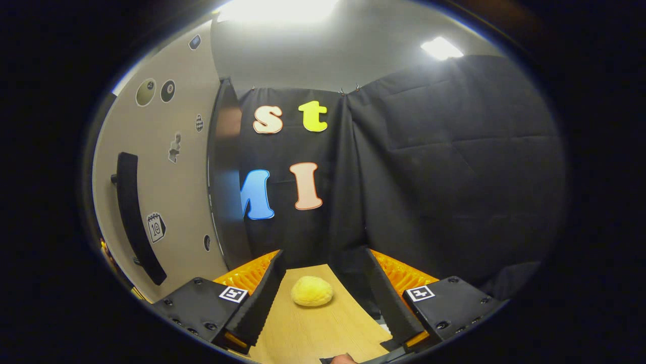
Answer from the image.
The camera sees the spot at (211, 106) at a depth of 12 inches.
From the viewpoint of this photo, the spot at (446, 133) is 20 inches away.
Of the spot at (229, 162) and the spot at (376, 244), the camera is farther from the spot at (376, 244).
From the lens, the spot at (392, 235) is about 29 inches away.
